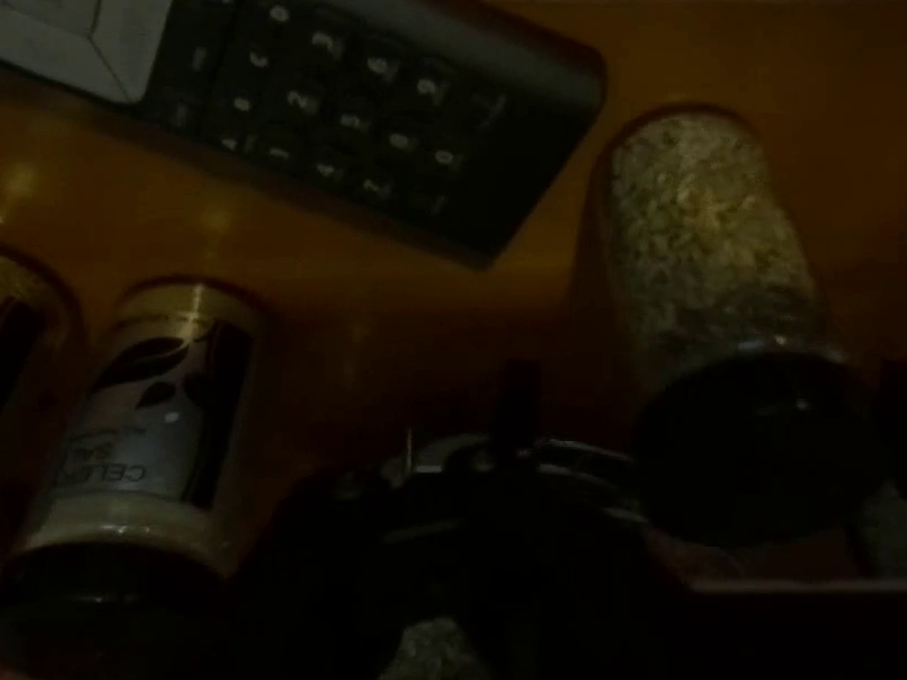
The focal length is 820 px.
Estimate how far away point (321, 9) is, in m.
0.148
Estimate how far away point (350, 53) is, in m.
0.154
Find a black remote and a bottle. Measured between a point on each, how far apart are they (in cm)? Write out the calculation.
Black remote: pixel (402, 103), depth ≈ 16.2 cm
Bottle: pixel (118, 566), depth ≈ 16.1 cm
Offset in the image plane ≈ 10.7 cm
Depth offset = 16.2 - 16.1 = 0.1 cm
Straight-line distance = √(offset in the image plane² + depth offset²) = √(10.7² + 0.1²) = 10.7 cm
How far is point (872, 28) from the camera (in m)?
0.185
